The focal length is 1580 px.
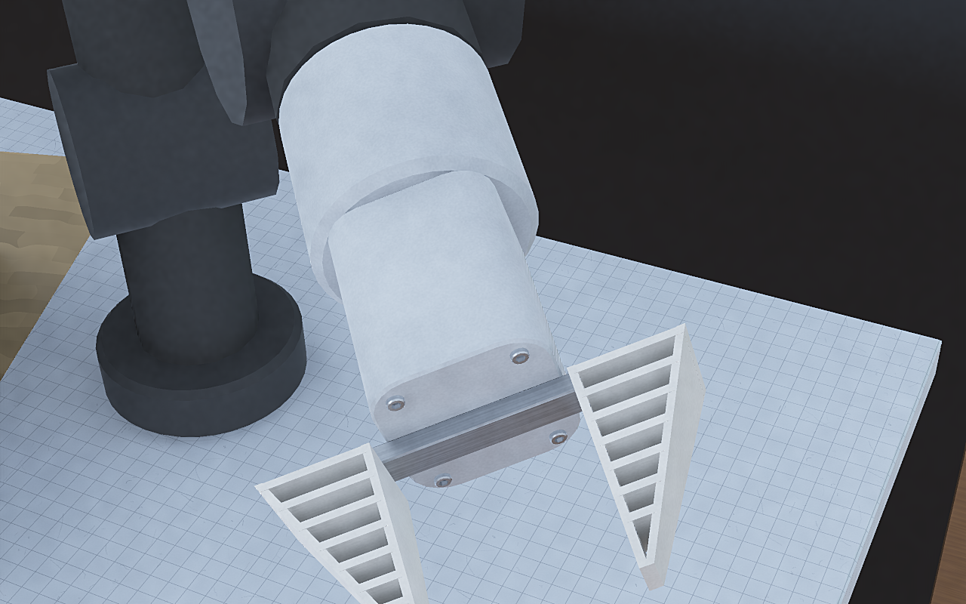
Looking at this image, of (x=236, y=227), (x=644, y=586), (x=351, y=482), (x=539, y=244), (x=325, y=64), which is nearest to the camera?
(x=351, y=482)

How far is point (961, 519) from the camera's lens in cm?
166.9

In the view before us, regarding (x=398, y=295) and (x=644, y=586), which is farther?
(x=644, y=586)

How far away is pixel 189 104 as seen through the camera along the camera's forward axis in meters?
0.779

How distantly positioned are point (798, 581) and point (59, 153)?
0.606 meters

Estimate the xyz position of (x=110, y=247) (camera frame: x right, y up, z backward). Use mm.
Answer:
(-240, 35, -1019)

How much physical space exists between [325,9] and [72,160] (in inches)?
14.26

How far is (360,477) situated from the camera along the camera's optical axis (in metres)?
0.401

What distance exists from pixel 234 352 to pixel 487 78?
1.421ft

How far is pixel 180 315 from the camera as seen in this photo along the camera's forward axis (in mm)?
850

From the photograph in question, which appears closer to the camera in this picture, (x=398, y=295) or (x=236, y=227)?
(x=398, y=295)

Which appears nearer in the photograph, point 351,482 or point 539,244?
point 351,482

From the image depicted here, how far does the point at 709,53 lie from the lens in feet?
3.797

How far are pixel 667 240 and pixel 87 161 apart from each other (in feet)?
2.018

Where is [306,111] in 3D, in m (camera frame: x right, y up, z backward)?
(-0.052, 0.056, -0.464)

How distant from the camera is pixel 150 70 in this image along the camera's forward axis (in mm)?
770

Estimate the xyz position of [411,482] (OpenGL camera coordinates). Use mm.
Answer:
(-38, -96, -847)

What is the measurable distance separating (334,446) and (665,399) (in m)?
0.496

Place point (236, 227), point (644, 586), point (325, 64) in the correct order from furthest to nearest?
point (236, 227) → point (644, 586) → point (325, 64)

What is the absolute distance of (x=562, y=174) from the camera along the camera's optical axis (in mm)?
1284

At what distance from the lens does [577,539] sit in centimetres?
81.1

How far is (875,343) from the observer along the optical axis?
925mm

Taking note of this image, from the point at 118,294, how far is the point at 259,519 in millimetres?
222
